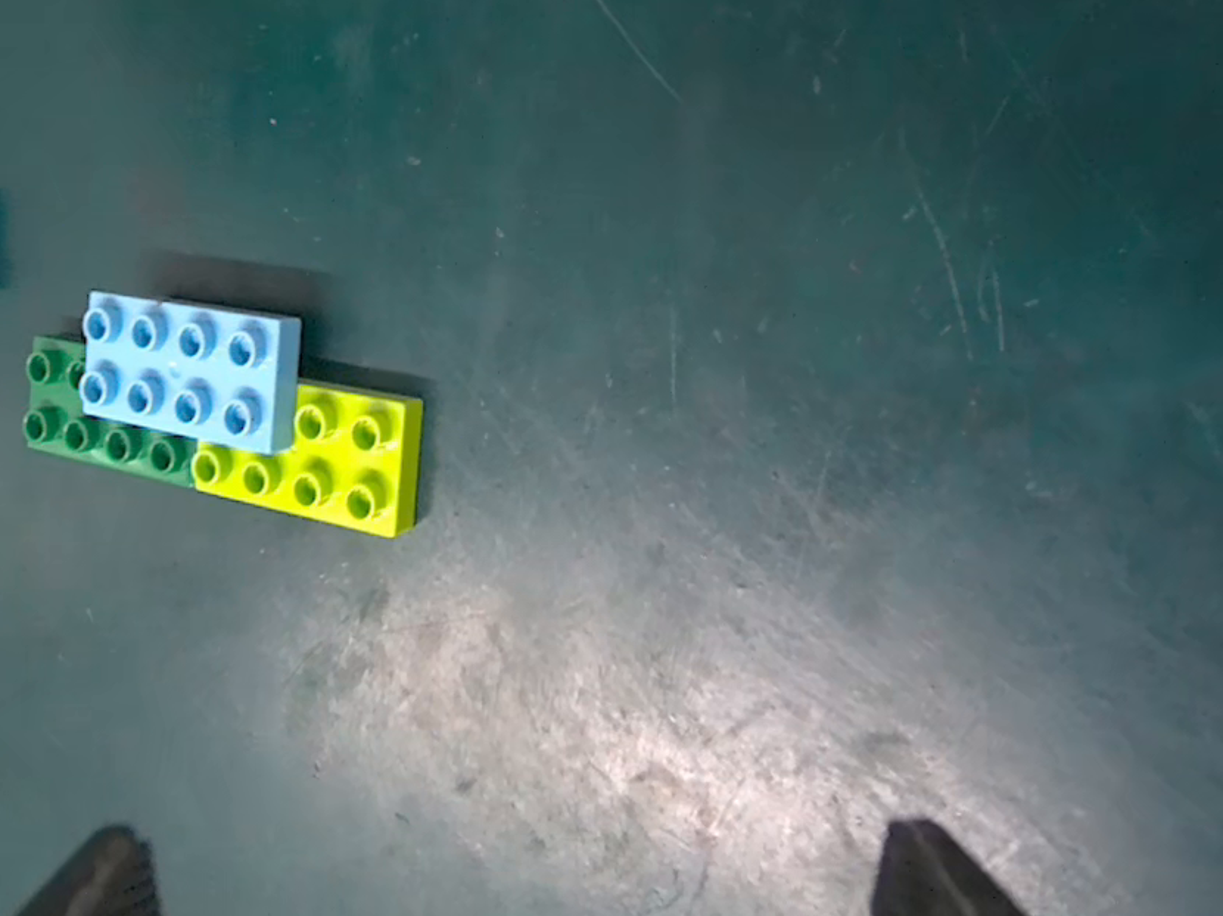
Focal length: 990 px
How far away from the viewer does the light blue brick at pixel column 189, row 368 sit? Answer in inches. 10.4 in
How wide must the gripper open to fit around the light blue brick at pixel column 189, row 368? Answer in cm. 3.2 cm
